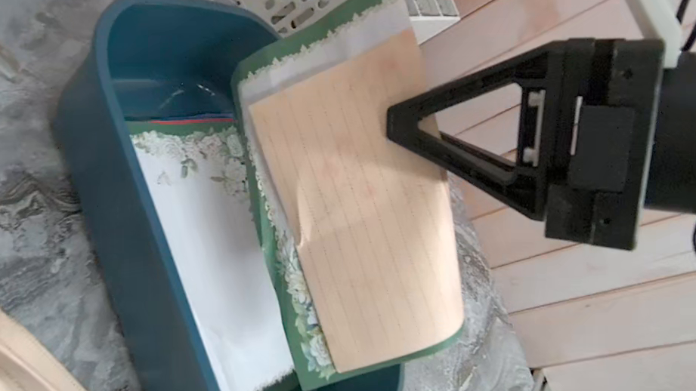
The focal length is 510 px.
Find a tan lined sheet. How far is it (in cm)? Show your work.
Position in the image: (366, 198)
Opposite edges: (329, 68), (424, 348)
Size in the image = sqrt((424 - 329)^2 + (348 - 68)^2) = 296 px
Physical size: about 13.4 cm
Distance from the camera = focal length * physical size / size in the image = 510 * 13.4 / 296 = 23.1 cm
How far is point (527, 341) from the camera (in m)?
0.699
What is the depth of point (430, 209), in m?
0.239
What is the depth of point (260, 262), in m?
0.320
